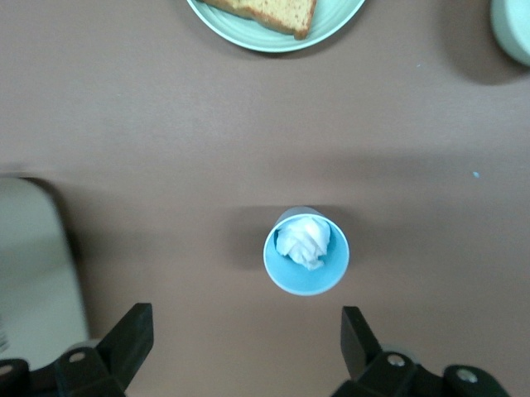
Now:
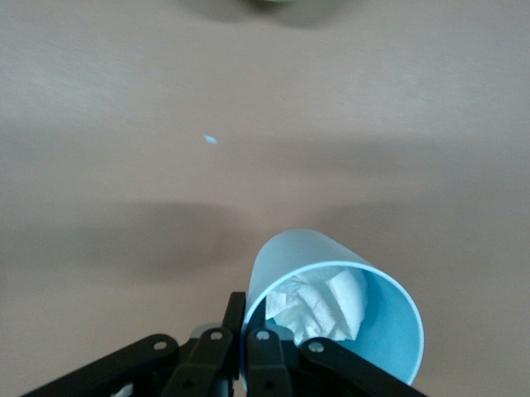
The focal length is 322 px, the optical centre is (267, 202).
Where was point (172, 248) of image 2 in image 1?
[435, 260]
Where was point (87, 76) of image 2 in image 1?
[389, 133]
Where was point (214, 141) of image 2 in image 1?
[478, 176]
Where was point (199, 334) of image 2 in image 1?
on the gripper
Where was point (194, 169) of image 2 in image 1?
[459, 198]
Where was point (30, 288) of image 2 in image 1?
[326, 290]
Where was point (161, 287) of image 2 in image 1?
[423, 292]
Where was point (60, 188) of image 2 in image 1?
[359, 215]
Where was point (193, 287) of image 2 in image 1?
[448, 292]
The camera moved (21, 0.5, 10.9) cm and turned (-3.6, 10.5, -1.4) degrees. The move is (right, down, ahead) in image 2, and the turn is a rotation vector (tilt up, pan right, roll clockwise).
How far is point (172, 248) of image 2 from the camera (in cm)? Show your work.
Same point in image 1: (435, 260)
Lens distortion: small
With the camera's turn undone = (435, 260) rotated by (3.6, -10.5, 1.4) degrees = (364, 239)
Parallax in x = 364 - 172 = 192 px
Pixels from centre = 364 - 267 = 97 px
Depth = (focal length * move right - pixels from centre * move ahead) / parallax = (322 * 21 - 97 * 10.9) / 192 = (6762 - 1057.3) / 192 = 5704.7 / 192 = 29.7 cm
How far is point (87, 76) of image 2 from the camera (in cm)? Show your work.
Same point in image 1: (389, 133)
Lens distortion: small
With the camera's turn undone = (389, 133) rotated by (3.6, -10.5, 1.4) degrees = (328, 118)
Parallax in x = 328 - 87 = 241 px
Pixels from centre = 328 - 267 = 61 px
Depth = (focal length * move right - pixels from centre * move ahead) / parallax = (322 * 21 - 61 * 10.9) / 241 = (6762 - 664.9) / 241 = 6097.1 / 241 = 25.3 cm
